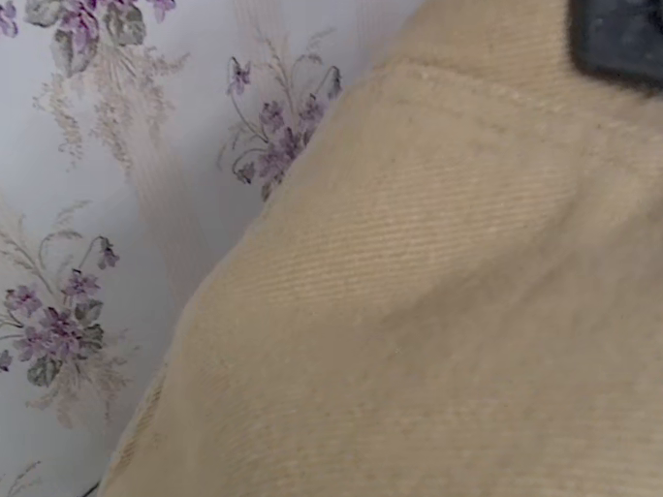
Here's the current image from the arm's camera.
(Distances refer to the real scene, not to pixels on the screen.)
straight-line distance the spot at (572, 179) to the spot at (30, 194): 321 millimetres
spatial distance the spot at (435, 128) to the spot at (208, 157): 340 millimetres
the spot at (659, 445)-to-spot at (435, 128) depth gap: 50 millimetres
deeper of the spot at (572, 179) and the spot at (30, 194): the spot at (30, 194)
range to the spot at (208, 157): 455 millimetres
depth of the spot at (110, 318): 432 millimetres
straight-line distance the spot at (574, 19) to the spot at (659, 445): 83 millimetres
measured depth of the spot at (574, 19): 138 millimetres
